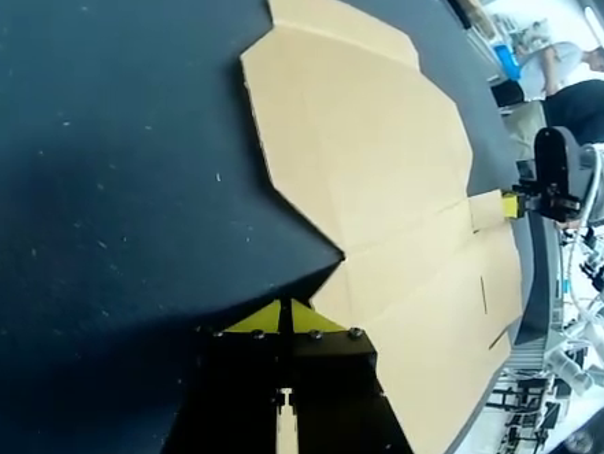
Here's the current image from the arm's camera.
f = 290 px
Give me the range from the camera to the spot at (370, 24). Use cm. 21.0 cm
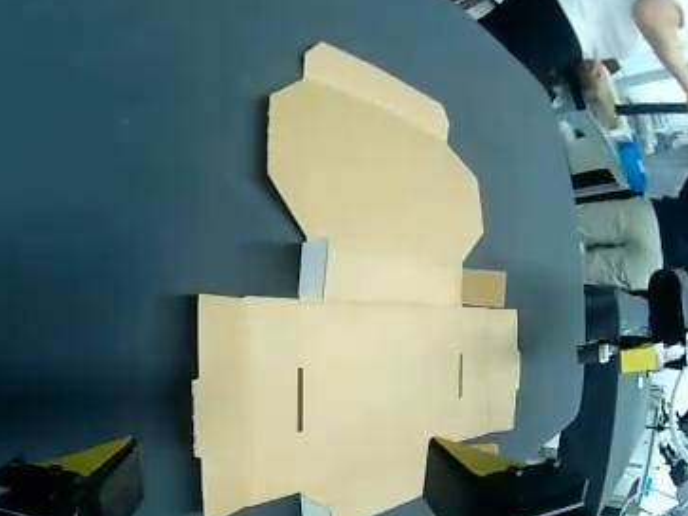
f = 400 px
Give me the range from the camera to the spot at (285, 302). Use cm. 26.0 cm
